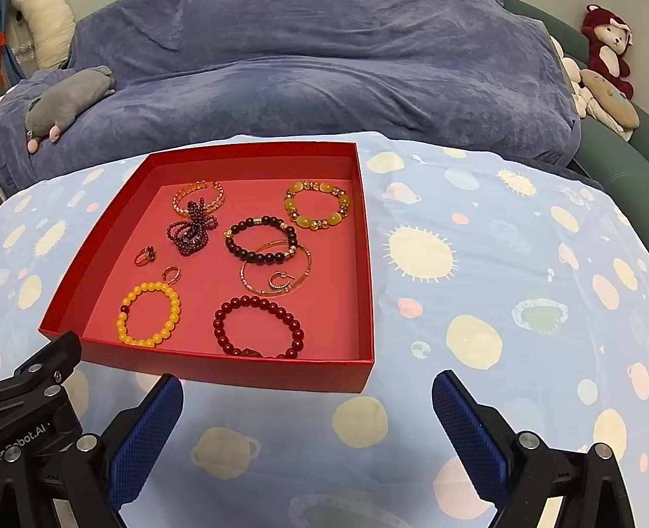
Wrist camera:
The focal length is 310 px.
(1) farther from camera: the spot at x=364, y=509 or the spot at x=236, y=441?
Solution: the spot at x=236, y=441
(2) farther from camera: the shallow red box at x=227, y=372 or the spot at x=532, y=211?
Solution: the spot at x=532, y=211
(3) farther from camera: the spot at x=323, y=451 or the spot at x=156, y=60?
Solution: the spot at x=156, y=60
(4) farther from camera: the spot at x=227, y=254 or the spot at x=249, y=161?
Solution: the spot at x=249, y=161
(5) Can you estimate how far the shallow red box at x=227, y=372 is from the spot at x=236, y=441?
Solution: 4.5 cm
